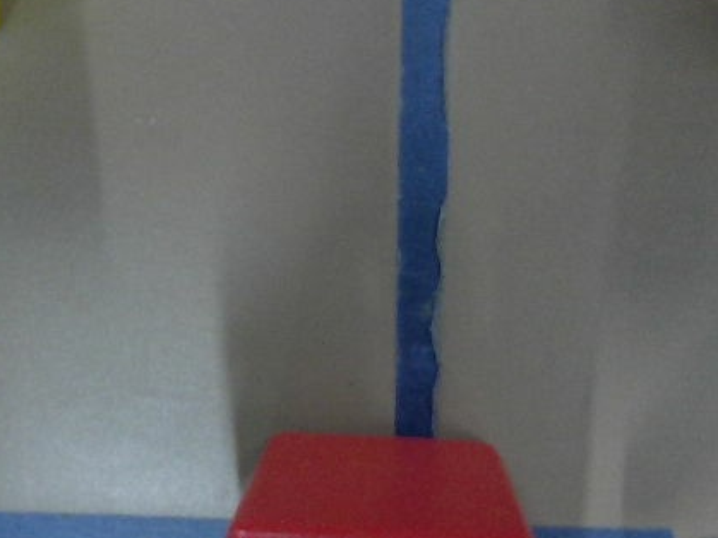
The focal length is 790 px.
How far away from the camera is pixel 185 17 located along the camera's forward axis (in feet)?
0.521

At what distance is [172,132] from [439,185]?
55 millimetres

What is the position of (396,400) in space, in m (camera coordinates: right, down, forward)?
(0.008, 0.028, 0.167)

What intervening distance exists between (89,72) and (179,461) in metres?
0.084

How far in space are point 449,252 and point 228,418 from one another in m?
0.059

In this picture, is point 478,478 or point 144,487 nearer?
point 478,478

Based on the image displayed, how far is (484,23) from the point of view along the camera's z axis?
15.7 cm

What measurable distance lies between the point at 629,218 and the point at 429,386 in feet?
0.172

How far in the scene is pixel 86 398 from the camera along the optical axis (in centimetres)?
17.0

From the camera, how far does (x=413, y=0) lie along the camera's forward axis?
0.157 metres

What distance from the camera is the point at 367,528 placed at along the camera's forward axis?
12.5 cm

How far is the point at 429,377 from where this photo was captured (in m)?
0.167

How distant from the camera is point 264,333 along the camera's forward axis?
166mm

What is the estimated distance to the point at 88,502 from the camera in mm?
173

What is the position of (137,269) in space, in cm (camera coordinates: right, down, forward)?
(-4.7, 0.0, 16.6)

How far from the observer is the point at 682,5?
15.6 cm

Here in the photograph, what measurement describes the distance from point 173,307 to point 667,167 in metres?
0.104

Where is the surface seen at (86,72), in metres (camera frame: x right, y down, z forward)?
(-0.055, -0.040, 0.161)

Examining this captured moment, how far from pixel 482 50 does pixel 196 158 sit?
6.1 centimetres
